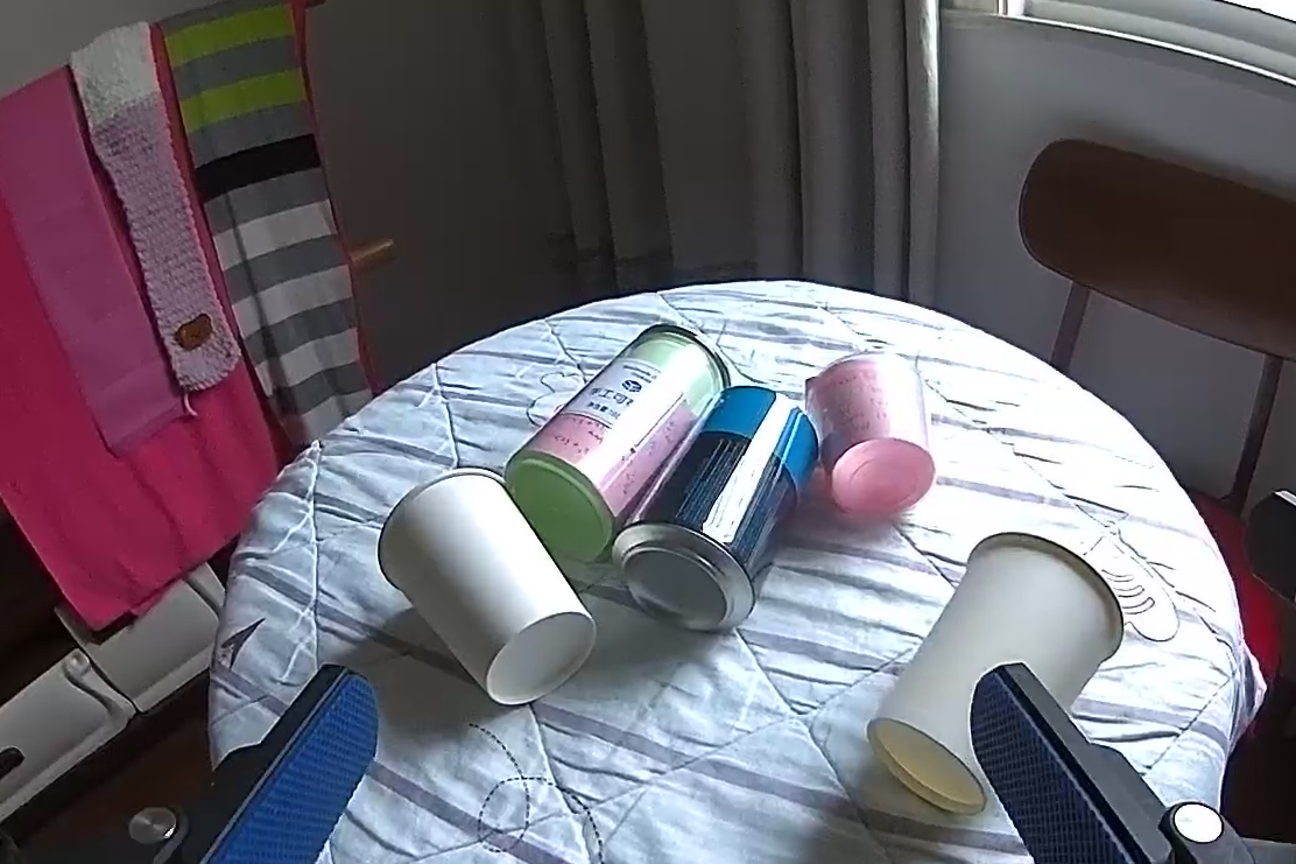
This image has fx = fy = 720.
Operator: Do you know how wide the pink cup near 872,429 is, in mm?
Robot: approximately 56 mm
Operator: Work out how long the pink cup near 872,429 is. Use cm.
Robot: approximately 8.9 cm
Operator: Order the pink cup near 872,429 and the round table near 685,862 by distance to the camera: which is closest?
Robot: the round table
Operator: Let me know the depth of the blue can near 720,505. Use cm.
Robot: approximately 29.8 cm
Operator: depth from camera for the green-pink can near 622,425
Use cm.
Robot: approximately 34.8 cm
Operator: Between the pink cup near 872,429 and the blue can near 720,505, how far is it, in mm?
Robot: approximately 93 mm
